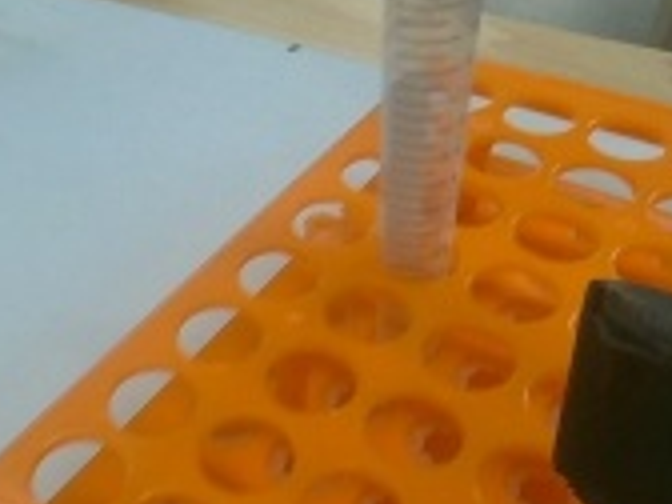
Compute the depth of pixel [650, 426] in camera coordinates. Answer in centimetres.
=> The depth is 9.0 cm.
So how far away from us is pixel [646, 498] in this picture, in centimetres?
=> I'd estimate 9.1 cm.
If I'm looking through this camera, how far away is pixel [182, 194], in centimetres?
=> Somewhere near 30.2 cm.
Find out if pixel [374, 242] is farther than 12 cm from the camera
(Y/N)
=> Y
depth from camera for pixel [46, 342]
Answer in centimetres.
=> 24.5 cm.
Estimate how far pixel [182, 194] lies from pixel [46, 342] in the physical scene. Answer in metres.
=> Straight line: 0.080 m.
